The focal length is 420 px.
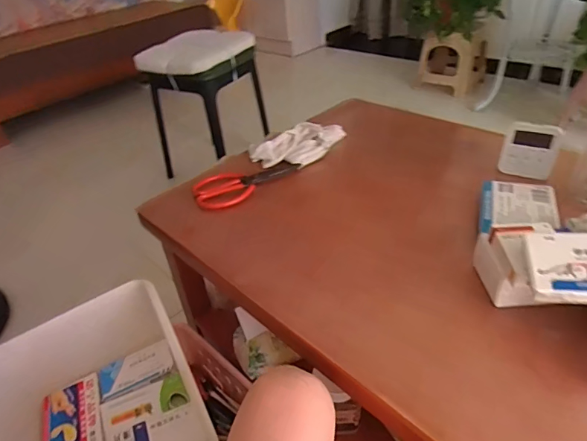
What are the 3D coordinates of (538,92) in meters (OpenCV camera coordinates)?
(1.071, -0.562, 1.914)

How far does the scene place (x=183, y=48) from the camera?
4.325 ft

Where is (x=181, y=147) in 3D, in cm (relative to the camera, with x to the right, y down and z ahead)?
(-41.1, -26.9, 151.6)

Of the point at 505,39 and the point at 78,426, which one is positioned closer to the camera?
the point at 78,426

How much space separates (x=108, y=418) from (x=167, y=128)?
106.1 cm

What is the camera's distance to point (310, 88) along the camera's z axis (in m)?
2.12

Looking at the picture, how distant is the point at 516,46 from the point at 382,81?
1.979 ft

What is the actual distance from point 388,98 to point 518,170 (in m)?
1.41

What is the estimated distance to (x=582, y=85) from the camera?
1.51 m

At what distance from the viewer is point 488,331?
0.47m

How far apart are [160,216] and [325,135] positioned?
0.35m

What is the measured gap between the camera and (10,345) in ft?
1.95

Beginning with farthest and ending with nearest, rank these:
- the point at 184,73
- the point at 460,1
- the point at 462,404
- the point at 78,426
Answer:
the point at 460,1 → the point at 184,73 → the point at 78,426 → the point at 462,404

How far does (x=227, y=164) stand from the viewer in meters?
0.81

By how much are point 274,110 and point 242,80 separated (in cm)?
38.7

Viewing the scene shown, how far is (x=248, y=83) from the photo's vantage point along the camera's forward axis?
1.45 meters

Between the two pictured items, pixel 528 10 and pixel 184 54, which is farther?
pixel 528 10

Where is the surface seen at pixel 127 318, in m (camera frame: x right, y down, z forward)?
(-0.289, 0.169, 0.713)

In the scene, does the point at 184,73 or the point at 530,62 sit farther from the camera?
the point at 530,62

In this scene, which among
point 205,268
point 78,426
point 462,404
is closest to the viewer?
point 462,404

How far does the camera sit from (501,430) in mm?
390

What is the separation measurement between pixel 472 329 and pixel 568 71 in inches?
65.19

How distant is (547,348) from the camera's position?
448 mm
